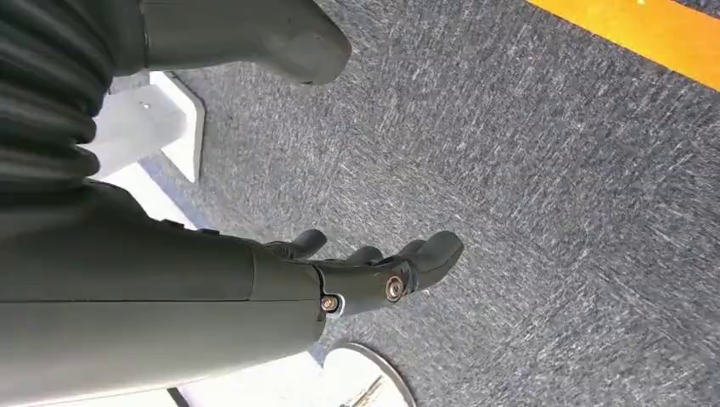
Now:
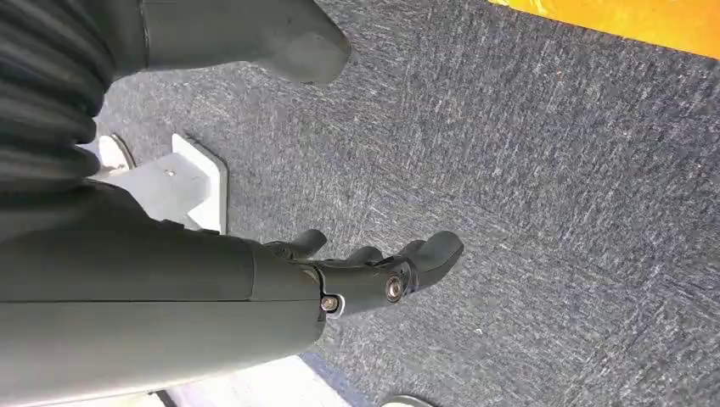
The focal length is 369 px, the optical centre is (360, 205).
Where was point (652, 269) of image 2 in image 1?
[581, 252]
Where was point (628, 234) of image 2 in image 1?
[567, 219]
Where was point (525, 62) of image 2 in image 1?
[501, 42]
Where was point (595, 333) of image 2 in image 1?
[525, 303]
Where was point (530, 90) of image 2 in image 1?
[502, 71]
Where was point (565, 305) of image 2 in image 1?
[504, 276]
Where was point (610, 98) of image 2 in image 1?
[572, 90]
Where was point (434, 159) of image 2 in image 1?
[405, 126]
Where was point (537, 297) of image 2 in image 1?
[481, 266]
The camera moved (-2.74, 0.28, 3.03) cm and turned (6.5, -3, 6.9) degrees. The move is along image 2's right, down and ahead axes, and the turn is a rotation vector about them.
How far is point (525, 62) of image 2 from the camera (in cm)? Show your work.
In image 1: (501, 42)
Lens distortion: small
Corrected for the turn = (501, 42) rotated by (-6.5, 3, -6.9) degrees = (499, 71)
Parallax in x = 499 - 525 = -26 px
Pixels from centre = 499 - 360 = 139 px
Depth = (focal length * move right - pixels from centre * move ahead) / parallax = (369 * (-2.74) - 139 * 3.03) / (-26) = (-1011.06 - 421.17) / (-26) = -1432.23 / (-26) = 55.1 cm
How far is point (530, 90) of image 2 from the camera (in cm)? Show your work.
In image 1: (502, 71)
Lens distortion: small
Corrected for the turn = (502, 71) rotated by (-6.5, 3, -6.9) degrees = (504, 98)
Parallax in x = 504 - 530 = -26 px
Pixels from centre = 504 - 360 = 144 px
Depth = (focal length * move right - pixels from centre * move ahead) / parallax = (369 * (-2.74) - 144 * 3.03) / (-26) = (-1011.06 - 436.32) / (-26) = -1447.38 / (-26) = 55.7 cm
